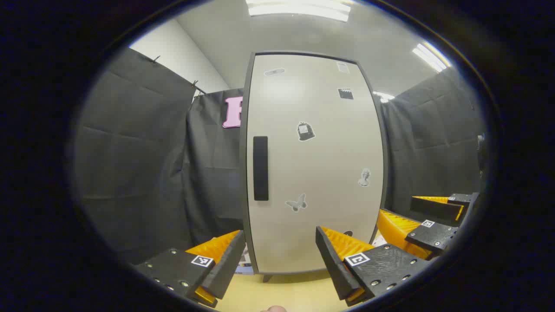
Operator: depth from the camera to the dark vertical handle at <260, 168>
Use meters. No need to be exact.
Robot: 0.31 m.
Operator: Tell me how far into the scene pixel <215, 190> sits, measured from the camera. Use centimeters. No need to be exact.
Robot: 96 cm.
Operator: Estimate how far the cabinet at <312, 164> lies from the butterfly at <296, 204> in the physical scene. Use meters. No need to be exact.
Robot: 0.12 m.
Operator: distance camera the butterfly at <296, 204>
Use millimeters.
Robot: 313 mm.
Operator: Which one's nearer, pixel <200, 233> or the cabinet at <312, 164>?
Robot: The cabinet at <312, 164>.
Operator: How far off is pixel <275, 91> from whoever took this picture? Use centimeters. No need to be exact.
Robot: 33 cm.
